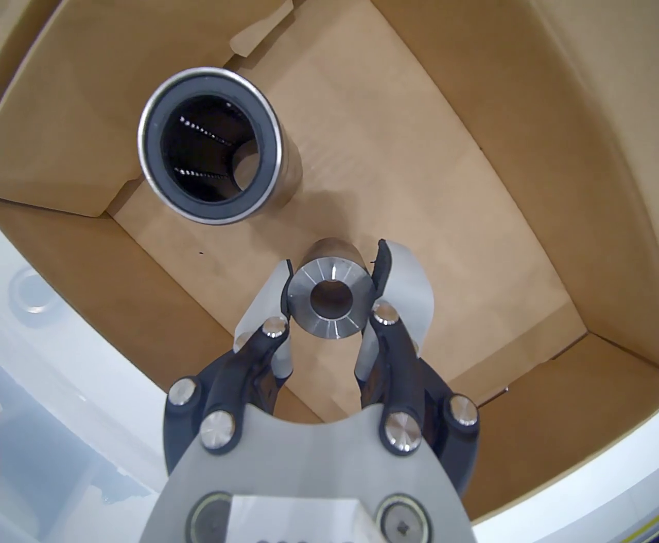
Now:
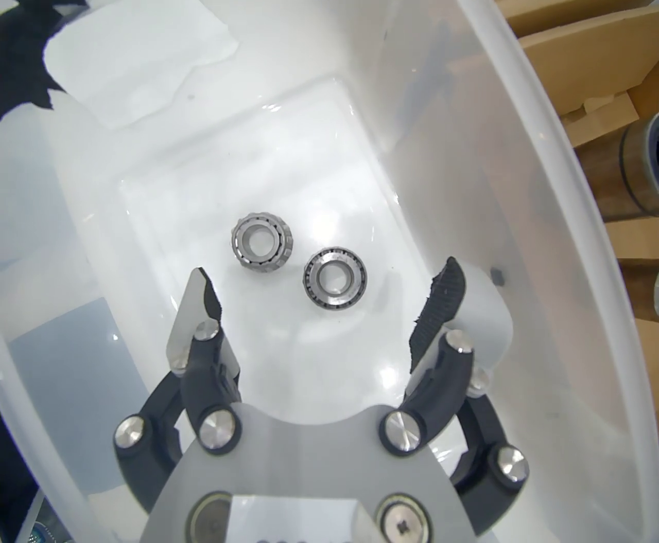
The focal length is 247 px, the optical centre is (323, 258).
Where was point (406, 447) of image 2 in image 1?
on the gripper
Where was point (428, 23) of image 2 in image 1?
out of view
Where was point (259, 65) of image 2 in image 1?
out of view
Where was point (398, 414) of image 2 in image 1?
on the gripper
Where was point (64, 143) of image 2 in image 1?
out of view
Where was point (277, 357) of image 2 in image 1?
[94, 374]
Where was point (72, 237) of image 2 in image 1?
out of view
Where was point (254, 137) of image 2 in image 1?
out of view
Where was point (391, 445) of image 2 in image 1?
on the gripper
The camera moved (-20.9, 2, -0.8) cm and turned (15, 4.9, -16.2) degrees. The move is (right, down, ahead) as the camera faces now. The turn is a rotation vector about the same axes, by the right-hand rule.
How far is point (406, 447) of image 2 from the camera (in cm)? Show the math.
In image 1: it moves with the camera, so can't triangulate
Depth ≈ 5.2 cm
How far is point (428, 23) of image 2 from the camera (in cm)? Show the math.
In image 1: out of view, so can't triangulate
Depth ≈ 8.3 cm
